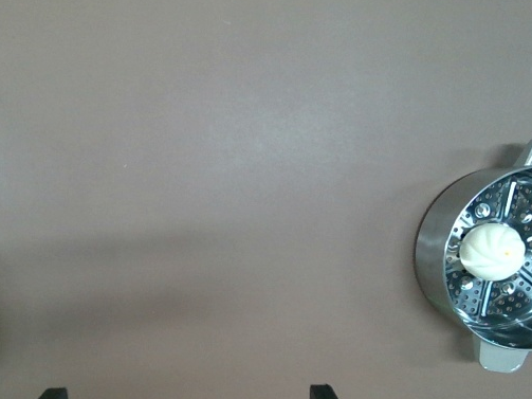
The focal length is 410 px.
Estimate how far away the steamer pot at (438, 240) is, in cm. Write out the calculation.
Physical size ≈ 26.3 cm
Edge pixels: (484, 170), (484, 367)
Size in pixels = 367 − 170 = 197 px
Distance from the camera = focal length × physical size / size in pixels = 410 × 26.3 / 197 = 54.7 cm
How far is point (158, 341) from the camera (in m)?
0.605
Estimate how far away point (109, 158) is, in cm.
56.4
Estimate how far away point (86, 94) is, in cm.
55.1
